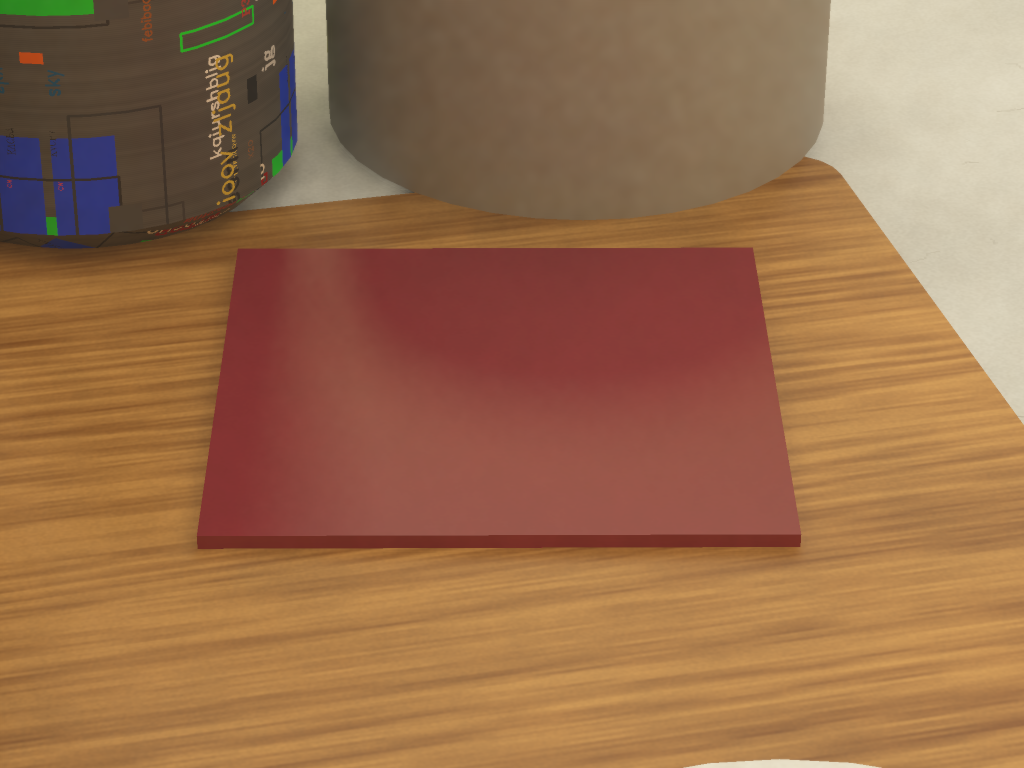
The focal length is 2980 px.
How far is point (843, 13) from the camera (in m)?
0.651
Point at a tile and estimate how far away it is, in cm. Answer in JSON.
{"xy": [497, 402], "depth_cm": 50.4}
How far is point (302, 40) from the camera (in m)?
0.638
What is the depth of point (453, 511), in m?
0.475
